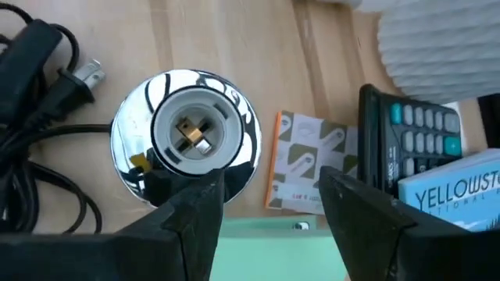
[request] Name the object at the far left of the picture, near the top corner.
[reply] It is a black electrical cord with a plug.
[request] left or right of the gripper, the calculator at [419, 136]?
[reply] right
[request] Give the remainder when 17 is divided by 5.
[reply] The remainder is 2.
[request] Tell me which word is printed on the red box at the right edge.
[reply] The box is light blue; it reads "YELLOWSTO".
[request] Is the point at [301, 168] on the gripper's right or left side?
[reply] right
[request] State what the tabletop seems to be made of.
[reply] Wood, or something wood-like.
